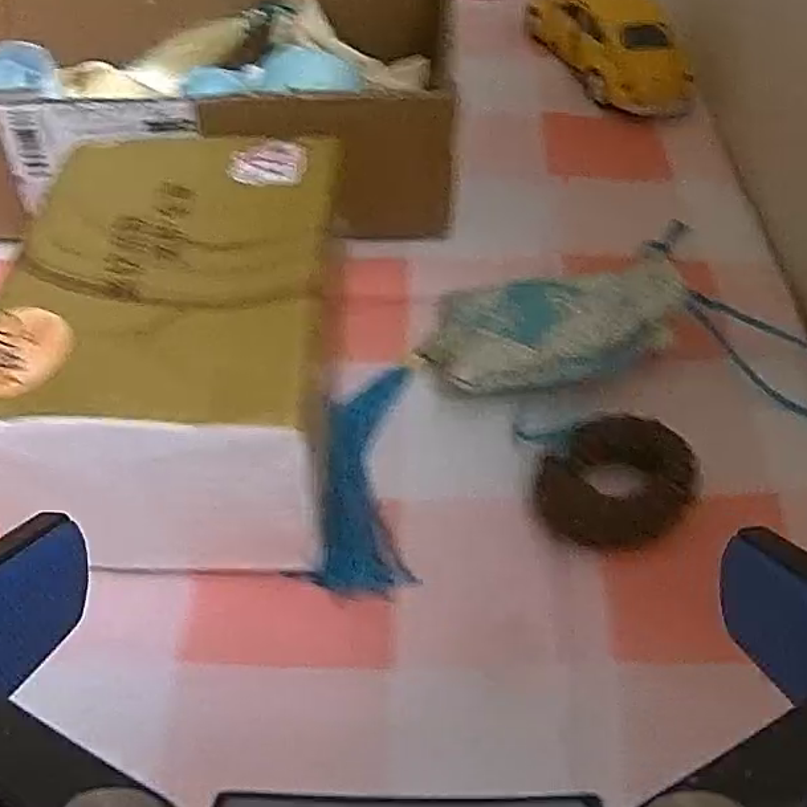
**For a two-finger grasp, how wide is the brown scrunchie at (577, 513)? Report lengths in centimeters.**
4.5 centimetres

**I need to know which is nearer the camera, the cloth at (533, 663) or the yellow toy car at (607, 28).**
the cloth

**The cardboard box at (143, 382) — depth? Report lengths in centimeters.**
23.2 centimetres

